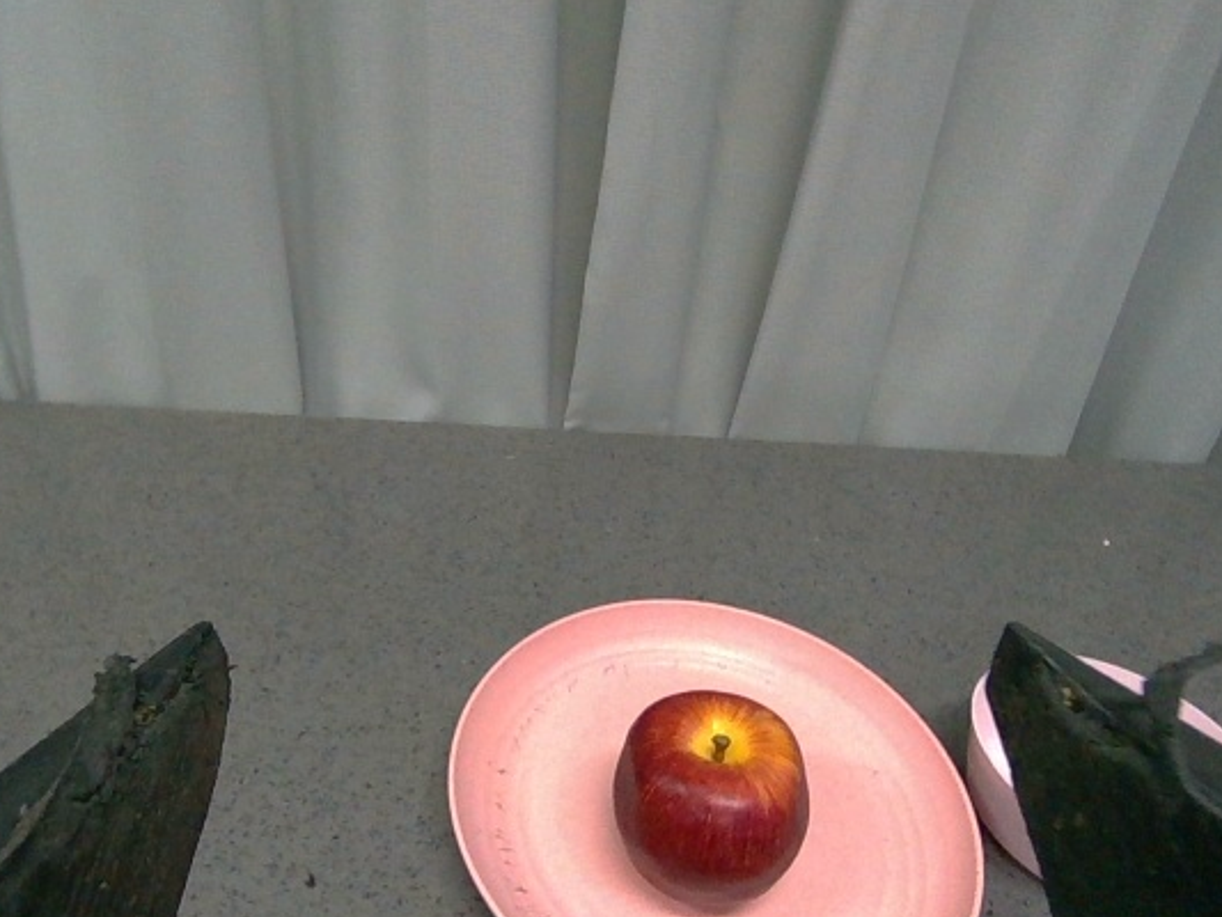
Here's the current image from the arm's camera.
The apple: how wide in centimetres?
7.4 cm
